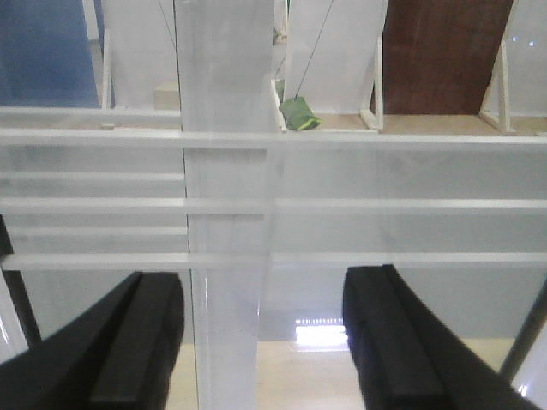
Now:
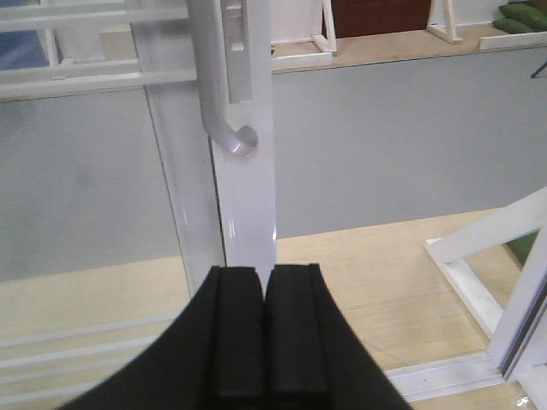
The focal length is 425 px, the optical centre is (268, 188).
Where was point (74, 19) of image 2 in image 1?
[122, 204]
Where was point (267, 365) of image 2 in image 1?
on the gripper
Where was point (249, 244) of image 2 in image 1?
out of view
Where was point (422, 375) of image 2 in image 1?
out of view
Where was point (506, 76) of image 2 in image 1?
out of view
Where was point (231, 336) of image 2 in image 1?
on the gripper
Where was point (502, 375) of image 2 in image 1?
out of view
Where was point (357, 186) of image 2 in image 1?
hidden
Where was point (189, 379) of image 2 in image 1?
on the gripper
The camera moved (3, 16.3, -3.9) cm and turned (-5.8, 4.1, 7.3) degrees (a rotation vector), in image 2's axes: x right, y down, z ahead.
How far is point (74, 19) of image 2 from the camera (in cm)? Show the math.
Same point in image 1: (122, 204)
Lens distortion: small
With the camera's turn undone = (122, 204) rotated by (5.8, -4.1, -7.3) degrees = (88, 182)
Disparity in y = 182 - 19 = 163 px
Pixels from centre = 182 - 188 = -6 px
Depth = (focal length · move down - pixels from centre · move ahead) / disparity = (425 · 16.3 - (-6) · (-3.9)) / 163 = (6927.5 - 23.4) / 163 = 6904.1 / 163 = 42.4 cm
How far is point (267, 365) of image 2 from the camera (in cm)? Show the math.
Same point in image 1: it moves with the camera, so can't triangulate
Depth by eye ≈ 7.9 cm
